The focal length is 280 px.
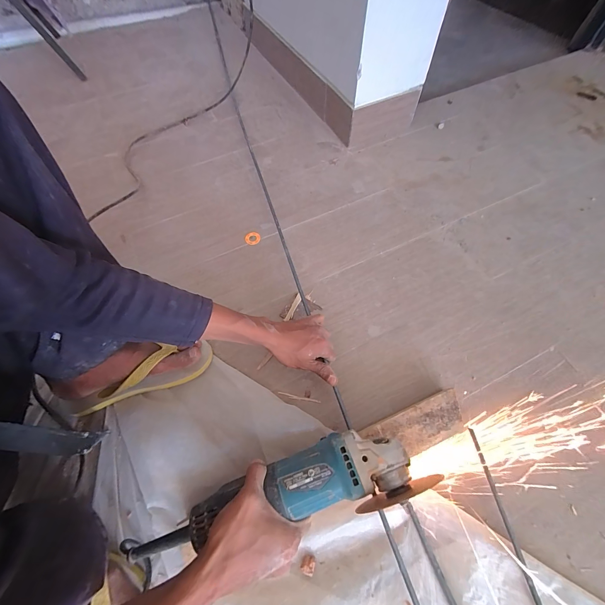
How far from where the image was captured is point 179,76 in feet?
3.059

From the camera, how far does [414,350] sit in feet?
1.581

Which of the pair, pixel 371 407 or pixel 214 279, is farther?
pixel 214 279

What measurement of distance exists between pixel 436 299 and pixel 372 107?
48.5 cm

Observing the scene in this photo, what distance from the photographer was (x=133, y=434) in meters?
0.416

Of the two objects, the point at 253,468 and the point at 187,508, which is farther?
the point at 187,508

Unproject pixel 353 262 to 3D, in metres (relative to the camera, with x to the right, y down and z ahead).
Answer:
(0.102, -0.079, 0.570)

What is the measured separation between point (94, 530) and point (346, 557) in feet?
0.966

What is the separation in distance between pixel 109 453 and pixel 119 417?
50mm

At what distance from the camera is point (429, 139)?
2.492 ft

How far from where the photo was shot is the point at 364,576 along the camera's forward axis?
33.9cm

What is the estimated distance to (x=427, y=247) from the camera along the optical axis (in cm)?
58.6

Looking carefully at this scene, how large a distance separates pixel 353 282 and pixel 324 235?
0.129m

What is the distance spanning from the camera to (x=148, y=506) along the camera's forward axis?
37.7 centimetres

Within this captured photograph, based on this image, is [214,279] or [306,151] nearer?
[214,279]

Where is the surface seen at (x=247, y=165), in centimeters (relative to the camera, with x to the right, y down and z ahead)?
(-13.7, -34.1, 70.6)

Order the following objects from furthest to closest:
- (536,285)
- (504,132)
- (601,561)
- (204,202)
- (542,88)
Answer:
1. (542,88)
2. (504,132)
3. (204,202)
4. (536,285)
5. (601,561)

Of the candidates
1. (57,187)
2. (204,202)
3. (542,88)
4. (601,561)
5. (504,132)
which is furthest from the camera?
(542,88)

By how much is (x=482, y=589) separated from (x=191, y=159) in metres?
0.930

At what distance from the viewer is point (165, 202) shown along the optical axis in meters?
0.656

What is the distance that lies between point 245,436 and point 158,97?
3.317ft

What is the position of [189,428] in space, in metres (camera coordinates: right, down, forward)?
(-0.164, 0.183, 0.413)

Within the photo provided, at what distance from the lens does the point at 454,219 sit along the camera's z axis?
61.4 cm
